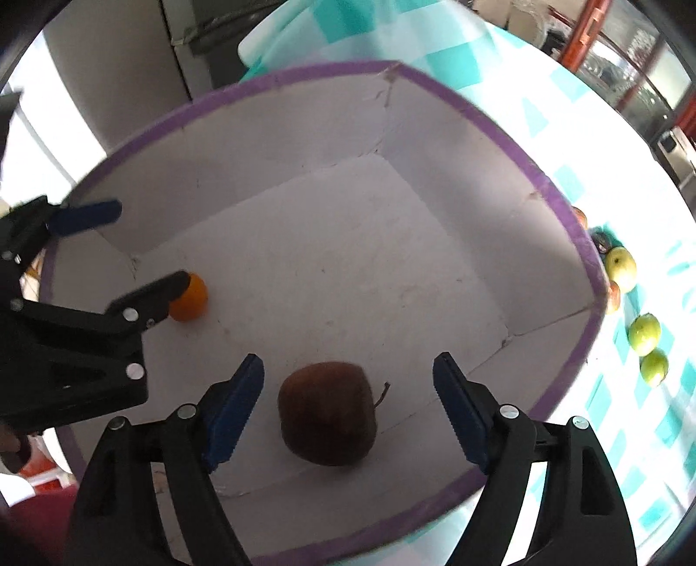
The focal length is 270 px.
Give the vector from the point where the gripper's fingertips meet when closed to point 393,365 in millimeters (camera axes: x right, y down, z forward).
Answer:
(32, 21, 66)

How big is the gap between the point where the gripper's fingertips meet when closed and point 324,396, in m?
0.02

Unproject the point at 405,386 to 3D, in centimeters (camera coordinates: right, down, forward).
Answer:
(4.2, 7.3, 19.0)

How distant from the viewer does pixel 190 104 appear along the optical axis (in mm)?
130

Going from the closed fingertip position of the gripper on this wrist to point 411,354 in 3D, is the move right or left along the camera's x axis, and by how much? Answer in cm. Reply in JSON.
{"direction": "right", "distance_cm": 4.6}

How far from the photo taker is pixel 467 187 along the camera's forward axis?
0.19 m

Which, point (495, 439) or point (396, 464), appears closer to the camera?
point (495, 439)

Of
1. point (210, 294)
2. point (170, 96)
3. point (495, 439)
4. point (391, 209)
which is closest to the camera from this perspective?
point (495, 439)

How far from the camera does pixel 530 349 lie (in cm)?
15.3

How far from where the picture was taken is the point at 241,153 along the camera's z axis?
19.0 centimetres

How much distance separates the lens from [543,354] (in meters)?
0.13

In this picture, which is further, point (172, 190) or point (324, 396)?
point (172, 190)

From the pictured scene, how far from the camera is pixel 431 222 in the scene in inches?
9.40

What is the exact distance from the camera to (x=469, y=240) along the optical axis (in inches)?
8.49

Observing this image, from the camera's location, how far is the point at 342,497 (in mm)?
111

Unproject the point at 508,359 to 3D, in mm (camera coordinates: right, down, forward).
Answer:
(117, 52, 168)

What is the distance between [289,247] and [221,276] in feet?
0.21

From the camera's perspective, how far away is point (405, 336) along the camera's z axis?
0.665 ft

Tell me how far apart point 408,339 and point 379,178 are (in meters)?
0.16

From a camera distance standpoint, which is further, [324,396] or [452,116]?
[452,116]

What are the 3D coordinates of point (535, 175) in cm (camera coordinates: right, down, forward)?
(12.3, -7.6, 13.4)

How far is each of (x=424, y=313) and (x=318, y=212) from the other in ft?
0.42

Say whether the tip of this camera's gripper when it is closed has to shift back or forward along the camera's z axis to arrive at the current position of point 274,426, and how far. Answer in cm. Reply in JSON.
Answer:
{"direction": "forward", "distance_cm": 4.4}

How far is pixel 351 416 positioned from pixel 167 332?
0.558 feet

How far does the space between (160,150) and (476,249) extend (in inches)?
10.53

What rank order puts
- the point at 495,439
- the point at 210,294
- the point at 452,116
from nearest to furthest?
1. the point at 495,439
2. the point at 452,116
3. the point at 210,294

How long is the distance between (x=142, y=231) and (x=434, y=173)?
26.9 centimetres
